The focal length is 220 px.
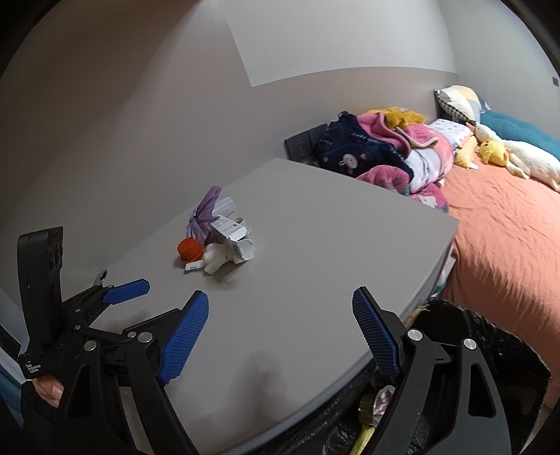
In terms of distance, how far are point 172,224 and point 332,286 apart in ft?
1.333

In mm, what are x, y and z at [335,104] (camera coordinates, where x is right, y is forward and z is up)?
(186, 612, 445)

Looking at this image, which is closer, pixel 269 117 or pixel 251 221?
pixel 251 221

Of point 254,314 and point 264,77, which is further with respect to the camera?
point 264,77

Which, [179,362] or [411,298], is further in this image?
[411,298]

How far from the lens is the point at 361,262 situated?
24.1 cm

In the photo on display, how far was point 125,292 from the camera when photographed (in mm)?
190

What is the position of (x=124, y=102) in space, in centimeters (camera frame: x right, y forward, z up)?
(-33.9, 30.5, 29.1)

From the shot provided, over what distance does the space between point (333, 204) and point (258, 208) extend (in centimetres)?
14.0

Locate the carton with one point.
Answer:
(233, 235)

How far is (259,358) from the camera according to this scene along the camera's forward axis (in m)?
0.190

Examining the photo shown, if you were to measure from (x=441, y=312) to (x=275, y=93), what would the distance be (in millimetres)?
616

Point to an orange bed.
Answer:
[508,228]

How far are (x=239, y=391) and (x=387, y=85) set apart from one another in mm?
1111

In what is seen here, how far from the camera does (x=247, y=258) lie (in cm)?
23.7

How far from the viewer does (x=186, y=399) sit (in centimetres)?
16.4

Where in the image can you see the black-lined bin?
[490,350]

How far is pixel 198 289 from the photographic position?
0.936ft

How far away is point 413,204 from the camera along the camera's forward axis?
0.932ft

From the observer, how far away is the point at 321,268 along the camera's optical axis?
0.253 m
